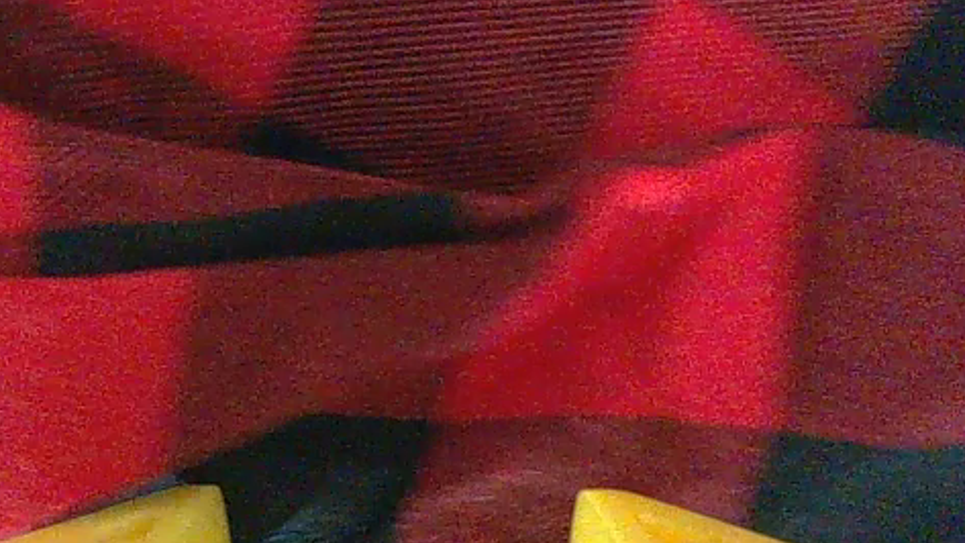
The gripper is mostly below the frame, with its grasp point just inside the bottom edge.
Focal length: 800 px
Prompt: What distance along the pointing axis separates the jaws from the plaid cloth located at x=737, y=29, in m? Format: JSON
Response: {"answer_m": 0.039}

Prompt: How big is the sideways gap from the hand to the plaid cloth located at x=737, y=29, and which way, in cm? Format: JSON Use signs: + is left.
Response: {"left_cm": -4.3}

